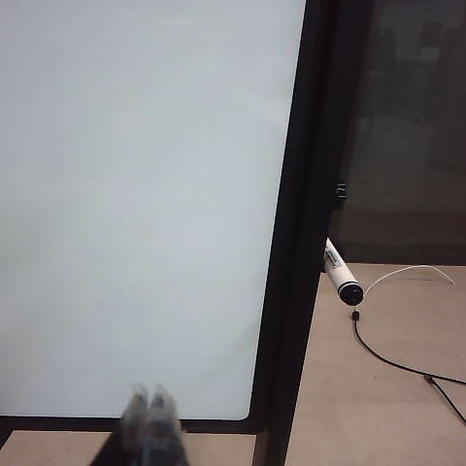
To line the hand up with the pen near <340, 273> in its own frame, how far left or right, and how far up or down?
right: 4.3 inches, then down: 4.1 inches

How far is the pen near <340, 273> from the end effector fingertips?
9.5 inches

